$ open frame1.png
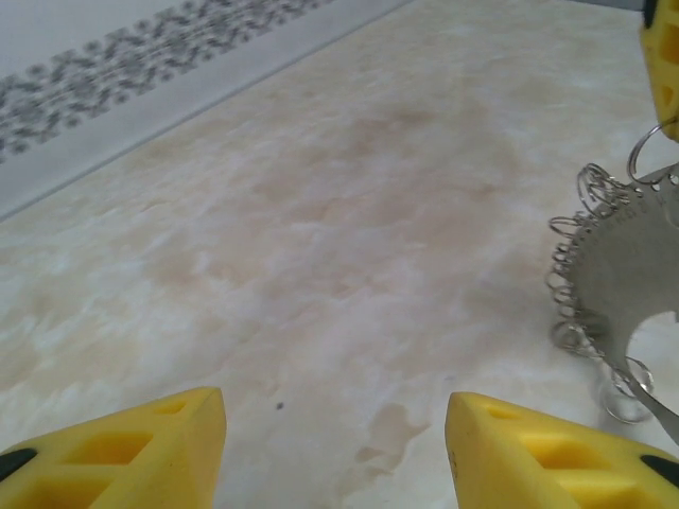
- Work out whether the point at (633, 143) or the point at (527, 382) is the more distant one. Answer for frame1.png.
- The point at (633, 143).
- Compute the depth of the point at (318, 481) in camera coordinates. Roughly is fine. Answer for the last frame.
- Approx. 23 centimeters.
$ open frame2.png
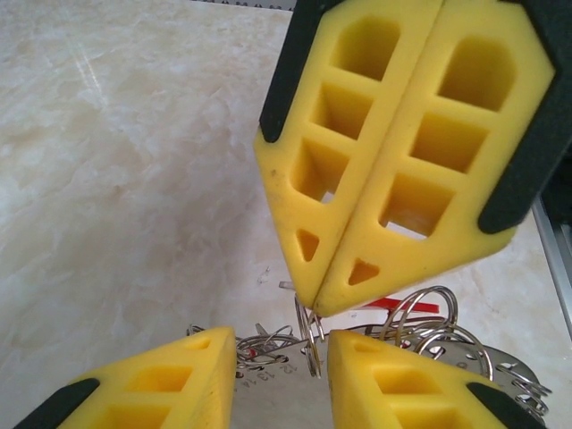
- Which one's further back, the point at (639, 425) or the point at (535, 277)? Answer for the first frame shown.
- The point at (535, 277).
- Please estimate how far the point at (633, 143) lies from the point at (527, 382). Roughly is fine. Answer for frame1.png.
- Approx. 26 centimeters.
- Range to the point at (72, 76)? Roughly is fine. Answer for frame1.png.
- Approx. 44 centimeters.
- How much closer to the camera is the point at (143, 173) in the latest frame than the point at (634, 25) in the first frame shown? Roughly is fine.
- 17 centimeters.
